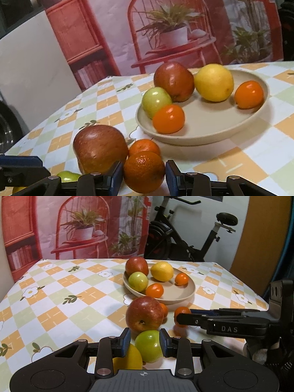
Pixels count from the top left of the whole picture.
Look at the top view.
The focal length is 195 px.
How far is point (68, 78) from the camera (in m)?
1.190
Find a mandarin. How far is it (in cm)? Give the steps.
Location: (144, 172)
Opposite edges: (144, 150), (144, 194)
Size in the image = 194 − 150 = 44 px
Actual size ≈ 3.4 cm
Distance = focal length × actual size / size in the image = 195 × 3.4 / 44 = 15.1 cm
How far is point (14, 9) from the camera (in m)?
1.047
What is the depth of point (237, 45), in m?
0.942
